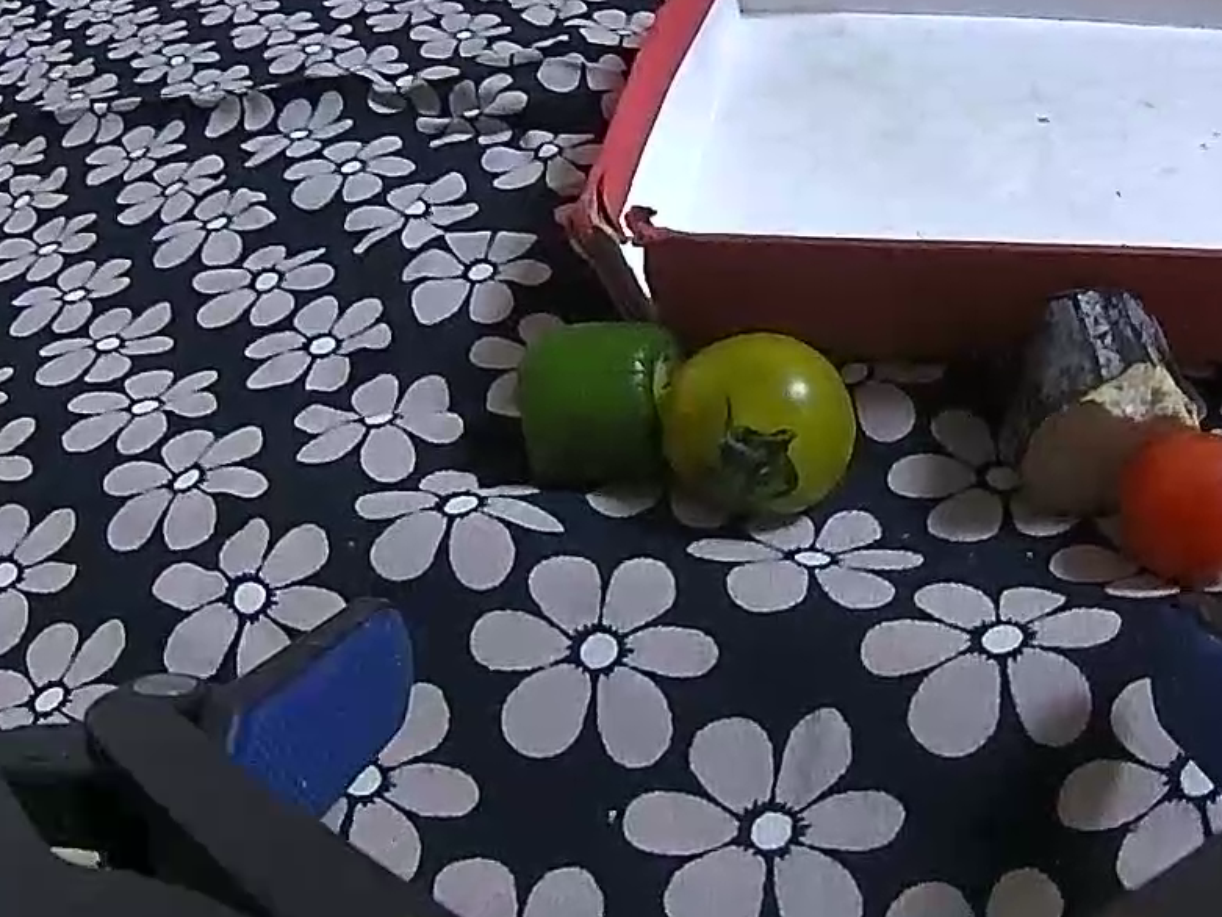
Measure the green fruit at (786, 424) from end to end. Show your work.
Real size ≈ 3.4 cm
Edge pixels: (662, 424), (855, 424)
Size in the image = 855 - 662 = 193 px
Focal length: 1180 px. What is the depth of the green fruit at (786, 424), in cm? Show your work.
Distance = focal length · real size / size in the image = 1180 · 3.4 / 193 = 20.8 cm
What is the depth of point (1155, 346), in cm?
20.5
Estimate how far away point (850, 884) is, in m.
0.147
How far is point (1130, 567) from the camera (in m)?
0.196
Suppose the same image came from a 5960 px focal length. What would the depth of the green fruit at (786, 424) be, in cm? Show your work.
Distance = focal length · real size / size in the image = 5960 · 3.4 / 193 = 105.0 cm
